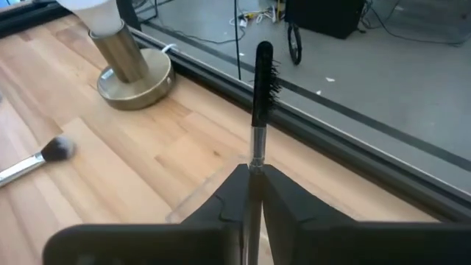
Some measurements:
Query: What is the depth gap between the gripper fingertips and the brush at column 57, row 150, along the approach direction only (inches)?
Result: About 4.9in
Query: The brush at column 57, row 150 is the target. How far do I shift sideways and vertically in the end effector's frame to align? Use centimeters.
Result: 19.0cm to the left, 4.5cm down
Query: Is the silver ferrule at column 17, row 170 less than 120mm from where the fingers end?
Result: No
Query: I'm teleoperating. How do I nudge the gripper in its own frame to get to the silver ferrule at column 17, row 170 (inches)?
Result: 8.7in to the left, 2.3in down, 4.2in forward
